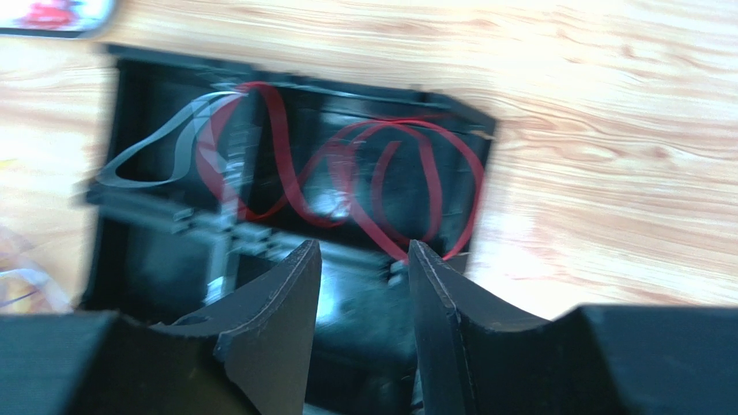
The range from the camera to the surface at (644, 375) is 3.0 cm.
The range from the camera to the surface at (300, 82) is 25.8 cm.
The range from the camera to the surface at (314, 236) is 26.6 cm.
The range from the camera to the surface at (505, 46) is 30.4 cm.
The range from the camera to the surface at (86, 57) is 38.2 cm.
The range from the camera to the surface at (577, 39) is 29.3 cm.
